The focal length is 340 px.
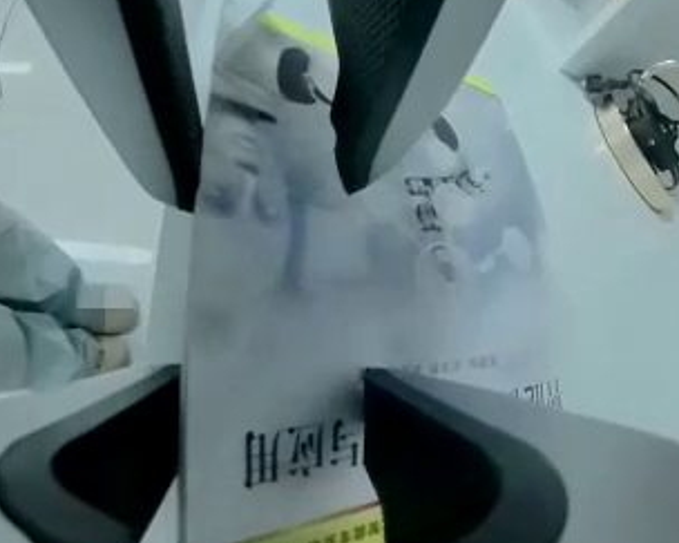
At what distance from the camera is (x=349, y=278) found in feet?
0.39

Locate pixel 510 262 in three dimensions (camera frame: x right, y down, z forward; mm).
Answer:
(81, -2, 158)

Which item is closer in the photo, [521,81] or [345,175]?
[345,175]

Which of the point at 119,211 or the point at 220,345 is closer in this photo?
the point at 220,345

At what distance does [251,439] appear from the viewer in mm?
78

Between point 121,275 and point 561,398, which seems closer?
point 561,398

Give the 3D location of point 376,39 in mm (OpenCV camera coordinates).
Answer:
(13, -66, 84)

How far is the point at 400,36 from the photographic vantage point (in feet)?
0.26

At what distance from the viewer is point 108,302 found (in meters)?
0.70

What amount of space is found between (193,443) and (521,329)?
139 millimetres

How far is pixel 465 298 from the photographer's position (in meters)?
0.14

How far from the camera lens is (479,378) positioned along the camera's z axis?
13.2 centimetres

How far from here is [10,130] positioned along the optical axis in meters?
0.76

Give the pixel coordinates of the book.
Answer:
(280, 539)

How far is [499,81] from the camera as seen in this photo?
0.25 metres

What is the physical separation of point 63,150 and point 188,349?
1.21m

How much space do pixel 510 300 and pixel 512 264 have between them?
18 mm

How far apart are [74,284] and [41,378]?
217mm
